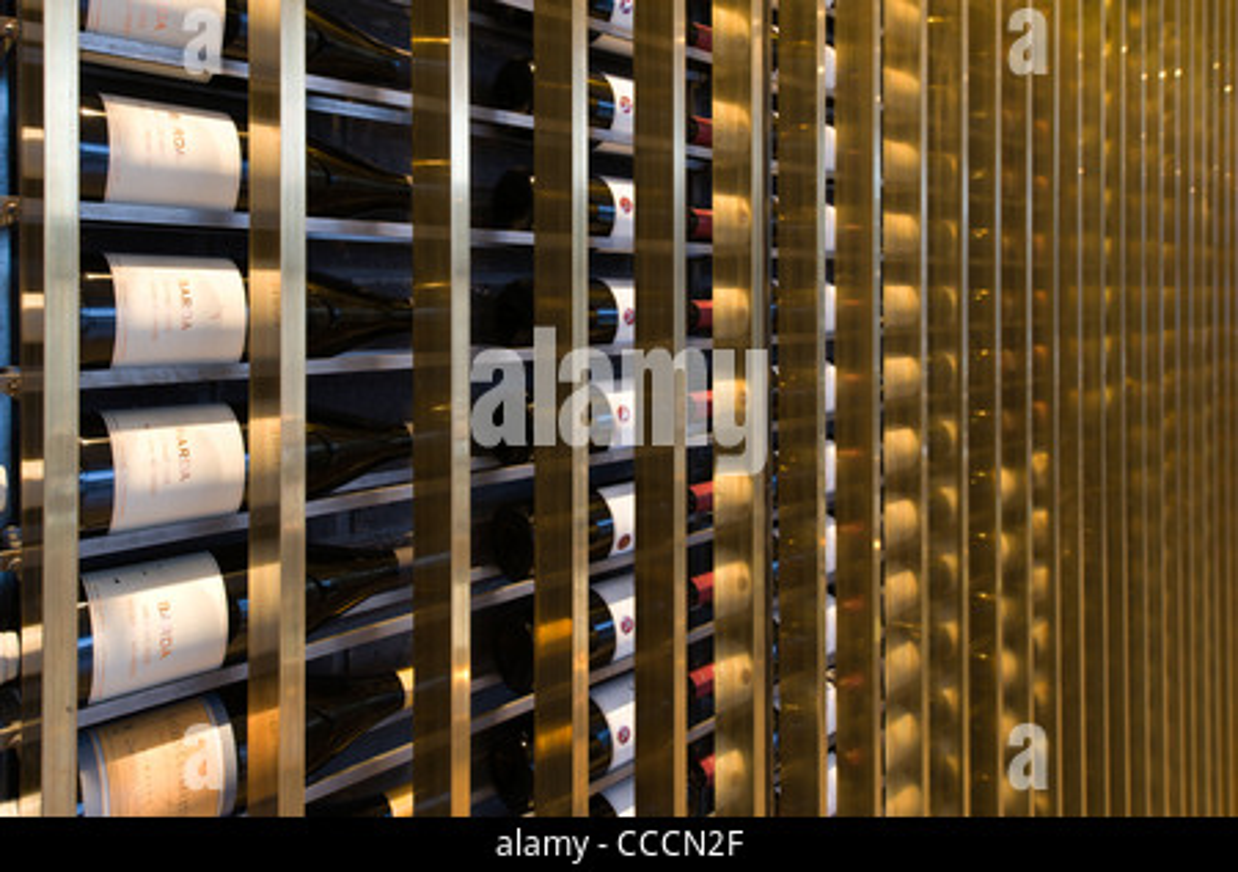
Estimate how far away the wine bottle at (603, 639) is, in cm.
94.2
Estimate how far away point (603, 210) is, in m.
0.941
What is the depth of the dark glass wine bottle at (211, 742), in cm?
65.1
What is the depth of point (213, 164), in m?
0.644
